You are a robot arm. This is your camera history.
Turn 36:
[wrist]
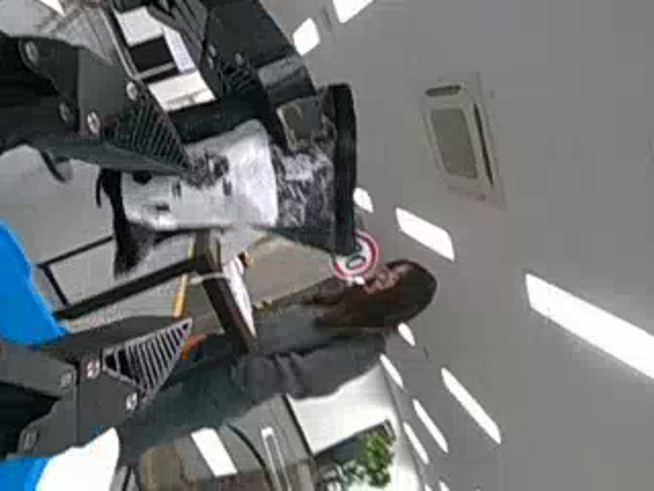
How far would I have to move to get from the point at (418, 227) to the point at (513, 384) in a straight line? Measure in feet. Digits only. 5.6
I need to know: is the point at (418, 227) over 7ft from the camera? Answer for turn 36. Yes.
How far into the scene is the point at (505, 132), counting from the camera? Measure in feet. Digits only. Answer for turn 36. 9.2
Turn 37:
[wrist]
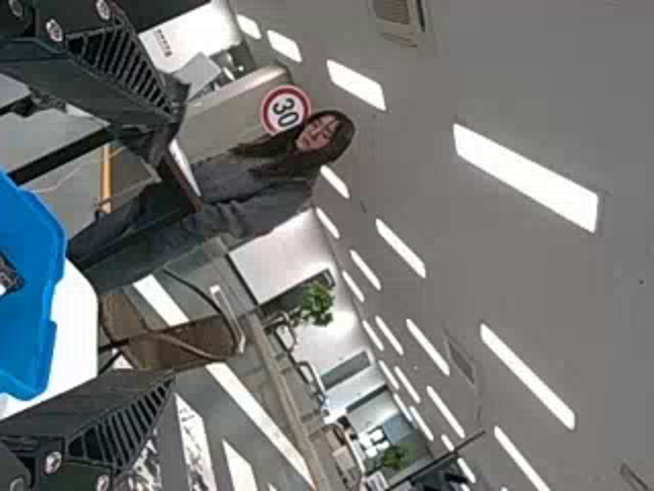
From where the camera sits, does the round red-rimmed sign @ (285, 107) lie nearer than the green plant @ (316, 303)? Yes.
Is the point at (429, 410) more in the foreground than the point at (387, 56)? No.
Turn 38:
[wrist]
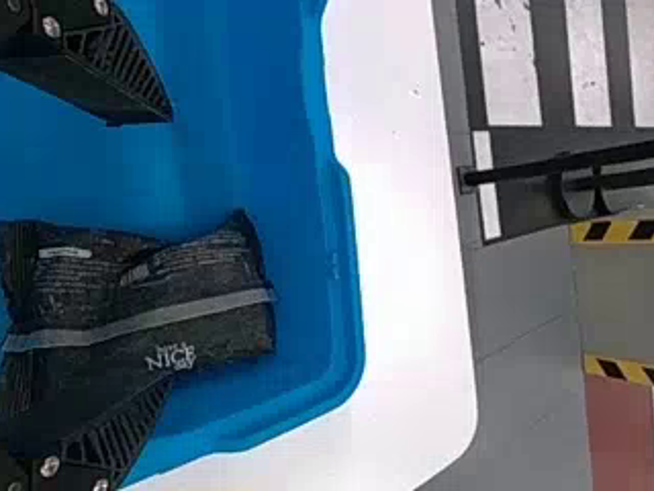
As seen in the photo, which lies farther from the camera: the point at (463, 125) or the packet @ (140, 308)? point at (463, 125)
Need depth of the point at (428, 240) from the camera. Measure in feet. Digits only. 1.2
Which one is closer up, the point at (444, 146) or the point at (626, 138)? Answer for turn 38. point at (444, 146)
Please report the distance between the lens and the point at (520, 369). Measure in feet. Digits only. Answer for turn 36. 12.1
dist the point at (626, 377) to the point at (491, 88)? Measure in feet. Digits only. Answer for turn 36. 6.3
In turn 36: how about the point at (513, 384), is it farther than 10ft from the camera Yes.
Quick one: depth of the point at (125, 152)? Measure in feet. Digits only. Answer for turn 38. 0.8
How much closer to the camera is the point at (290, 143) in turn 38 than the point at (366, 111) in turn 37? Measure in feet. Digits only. 14.4
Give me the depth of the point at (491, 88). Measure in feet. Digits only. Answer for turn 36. 9.1
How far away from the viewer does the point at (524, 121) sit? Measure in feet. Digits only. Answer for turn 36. 8.6
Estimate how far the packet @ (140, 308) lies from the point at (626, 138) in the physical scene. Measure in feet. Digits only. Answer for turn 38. 9.5
